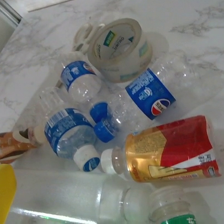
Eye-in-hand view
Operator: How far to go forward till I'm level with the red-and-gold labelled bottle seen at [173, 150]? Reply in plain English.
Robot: Projected onto the approach axis, the distance from the fingertips to the red-and-gold labelled bottle seen at [173, 150] comes to 9.9 centimeters.
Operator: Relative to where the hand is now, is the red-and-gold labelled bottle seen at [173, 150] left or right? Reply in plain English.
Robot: To grasp the red-and-gold labelled bottle seen at [173, 150], the jaws have to slide right.
